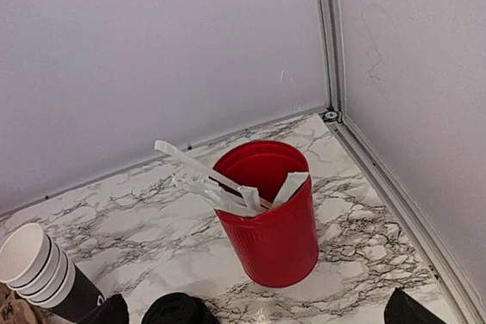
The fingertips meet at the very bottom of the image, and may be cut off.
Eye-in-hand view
How far to the side of the end effector does the red cup at <274, 243> lie, in centimeters? That's 1.9 cm to the right.
Along the gripper's forward direction, how far do the fingertips have left to the red cup at <274, 243>, in centimeters? Approximately 16.1 cm.
